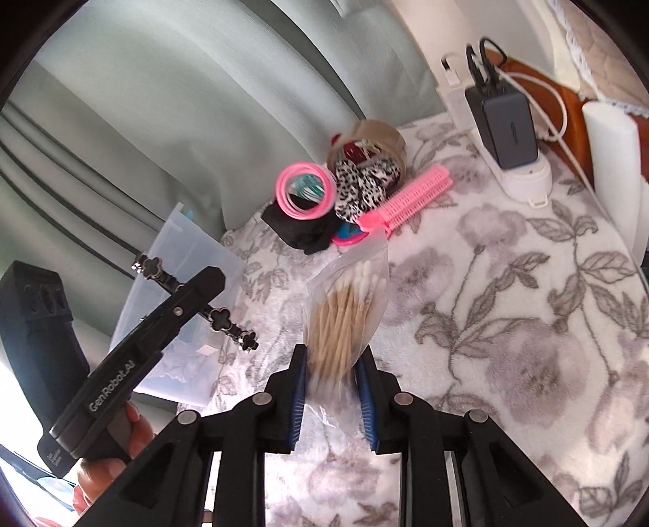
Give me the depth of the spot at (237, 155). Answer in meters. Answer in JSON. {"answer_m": 0.379}
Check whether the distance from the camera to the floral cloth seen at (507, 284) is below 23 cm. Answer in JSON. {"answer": true}
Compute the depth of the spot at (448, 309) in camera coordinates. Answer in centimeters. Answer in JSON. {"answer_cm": 16.7}
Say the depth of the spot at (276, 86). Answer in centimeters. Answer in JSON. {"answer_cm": 25.3}
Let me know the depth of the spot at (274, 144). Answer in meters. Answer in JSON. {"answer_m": 0.366}
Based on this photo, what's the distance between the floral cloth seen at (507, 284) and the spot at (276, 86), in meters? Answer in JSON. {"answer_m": 0.353}
